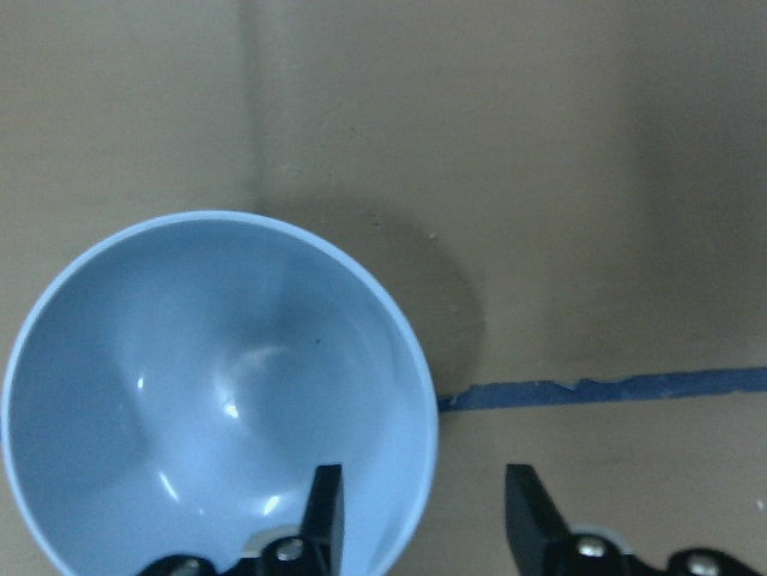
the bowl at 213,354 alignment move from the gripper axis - 7.9cm left, then 2.7cm up.
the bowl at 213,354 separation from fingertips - 10.2cm.
